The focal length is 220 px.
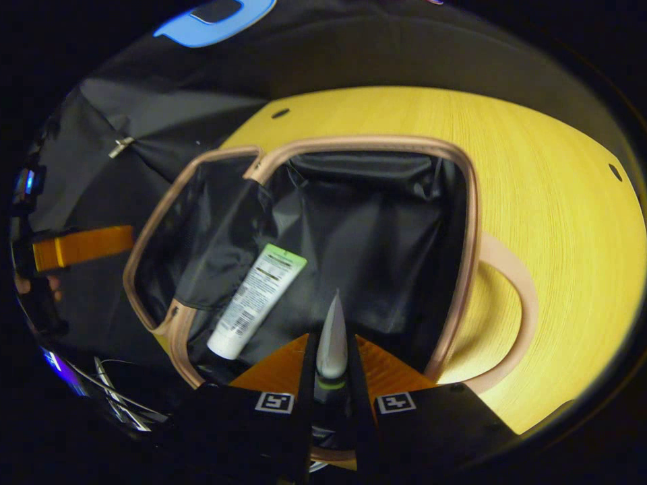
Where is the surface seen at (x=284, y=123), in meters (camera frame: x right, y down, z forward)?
(-0.091, -0.316, 0.427)

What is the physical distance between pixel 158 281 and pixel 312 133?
397 mm

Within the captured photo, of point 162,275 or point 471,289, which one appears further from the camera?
point 162,275

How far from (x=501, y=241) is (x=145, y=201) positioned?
1.023m

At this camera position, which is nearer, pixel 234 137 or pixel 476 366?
pixel 476 366

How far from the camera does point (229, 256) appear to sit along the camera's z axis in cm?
20.9

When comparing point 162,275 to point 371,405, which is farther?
point 162,275

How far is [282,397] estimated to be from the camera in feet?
0.200

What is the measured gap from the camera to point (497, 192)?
190 millimetres

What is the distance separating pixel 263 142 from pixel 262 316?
409 mm

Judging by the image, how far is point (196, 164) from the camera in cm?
33.4

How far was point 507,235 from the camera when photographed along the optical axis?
168mm

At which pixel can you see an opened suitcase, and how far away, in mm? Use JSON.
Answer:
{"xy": [470, 223], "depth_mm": 115}

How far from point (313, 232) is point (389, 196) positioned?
0.095 meters

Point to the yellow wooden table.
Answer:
(554,202)

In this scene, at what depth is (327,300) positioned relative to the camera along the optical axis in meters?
0.193

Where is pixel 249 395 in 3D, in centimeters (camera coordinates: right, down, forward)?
(-2.9, 6.6, 5.9)

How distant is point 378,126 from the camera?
0.310m

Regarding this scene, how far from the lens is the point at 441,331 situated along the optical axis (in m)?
0.102
